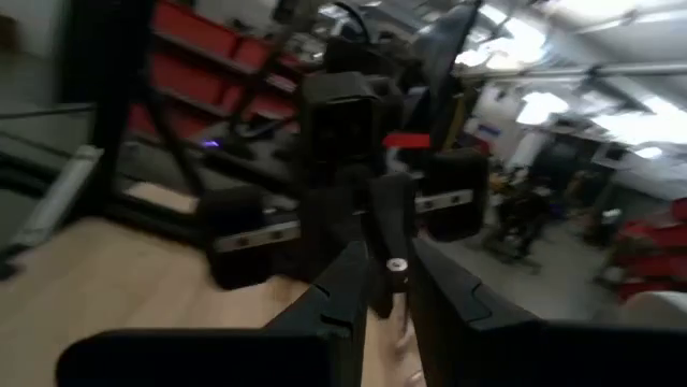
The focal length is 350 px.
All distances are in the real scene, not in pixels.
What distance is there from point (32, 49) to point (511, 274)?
5.467 metres

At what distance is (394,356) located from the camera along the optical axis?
1.689 feet

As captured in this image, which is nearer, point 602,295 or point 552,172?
point 602,295

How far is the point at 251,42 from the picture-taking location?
215.1cm

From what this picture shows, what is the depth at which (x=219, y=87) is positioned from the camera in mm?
2233

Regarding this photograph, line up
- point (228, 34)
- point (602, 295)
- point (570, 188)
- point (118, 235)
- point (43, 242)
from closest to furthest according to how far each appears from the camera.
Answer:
point (43, 242) → point (118, 235) → point (228, 34) → point (602, 295) → point (570, 188)

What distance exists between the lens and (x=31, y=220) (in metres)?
0.440

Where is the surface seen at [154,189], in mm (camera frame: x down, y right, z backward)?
(-9, -368, -664)

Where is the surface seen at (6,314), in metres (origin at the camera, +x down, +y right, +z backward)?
(0.116, -0.328, -0.336)

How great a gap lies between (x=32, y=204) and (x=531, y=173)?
5.154 m

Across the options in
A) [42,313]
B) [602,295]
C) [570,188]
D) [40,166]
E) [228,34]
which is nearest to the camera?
[42,313]

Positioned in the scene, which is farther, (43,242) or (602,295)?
(602,295)

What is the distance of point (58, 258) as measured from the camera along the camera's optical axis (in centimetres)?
42.6

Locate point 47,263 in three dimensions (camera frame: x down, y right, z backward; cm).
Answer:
(8.2, -35.4, -41.0)

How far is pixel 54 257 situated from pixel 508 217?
14.880 feet

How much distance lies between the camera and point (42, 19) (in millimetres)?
3396

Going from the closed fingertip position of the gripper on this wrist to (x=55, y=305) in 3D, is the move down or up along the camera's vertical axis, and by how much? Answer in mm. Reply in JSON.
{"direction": "down", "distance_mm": 98}

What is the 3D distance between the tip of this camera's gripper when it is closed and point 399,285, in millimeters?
51

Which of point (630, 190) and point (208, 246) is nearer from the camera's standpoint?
point (208, 246)

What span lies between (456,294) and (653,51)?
504.7 cm

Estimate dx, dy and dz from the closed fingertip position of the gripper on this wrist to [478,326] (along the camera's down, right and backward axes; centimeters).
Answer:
(0.3, 1.1, 5.1)

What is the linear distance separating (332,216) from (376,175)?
48 millimetres

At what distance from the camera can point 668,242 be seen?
10.211 feet

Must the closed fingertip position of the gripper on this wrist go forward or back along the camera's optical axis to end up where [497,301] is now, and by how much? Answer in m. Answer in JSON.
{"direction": "back", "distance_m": 0.043}

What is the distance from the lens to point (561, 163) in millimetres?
4611

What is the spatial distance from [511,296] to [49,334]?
3.563 meters

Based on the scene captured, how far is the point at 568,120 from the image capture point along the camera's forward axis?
4.676 meters
